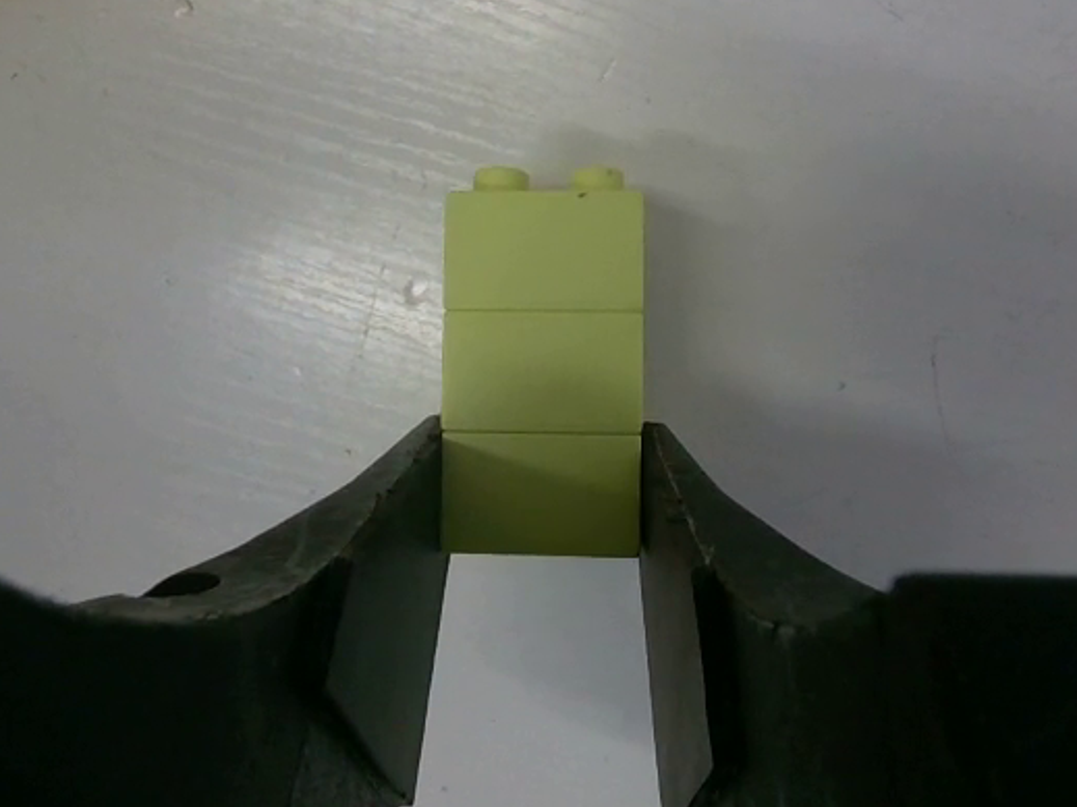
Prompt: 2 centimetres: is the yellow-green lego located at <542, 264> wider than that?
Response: Yes

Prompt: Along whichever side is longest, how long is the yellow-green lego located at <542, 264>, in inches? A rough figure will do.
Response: 2 inches

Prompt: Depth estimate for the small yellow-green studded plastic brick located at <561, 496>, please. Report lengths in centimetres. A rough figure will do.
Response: 13 centimetres

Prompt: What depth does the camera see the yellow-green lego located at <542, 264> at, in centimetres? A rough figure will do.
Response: 13 centimetres

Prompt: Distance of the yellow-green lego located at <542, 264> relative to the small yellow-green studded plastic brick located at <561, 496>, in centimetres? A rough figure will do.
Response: 4 centimetres

